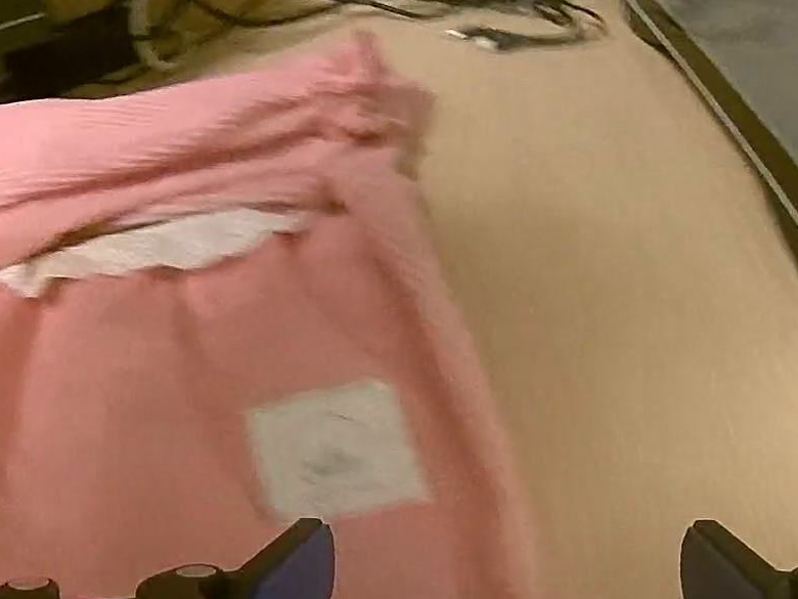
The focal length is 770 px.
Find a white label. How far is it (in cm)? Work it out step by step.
Position in the image: (336, 447)
Endpoints: (256, 473), (410, 435)
Span in the image = sqrt((410 - 256)^2 + (473 - 435)^2) = 159 px
Actual span: about 5.3 cm
Distance from the camera = focal length * actual span / span in the image = 770 * 5.3 / 159 = 25.7 cm
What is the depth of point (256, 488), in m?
0.236
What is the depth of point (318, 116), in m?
0.340
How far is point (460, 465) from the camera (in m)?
0.248
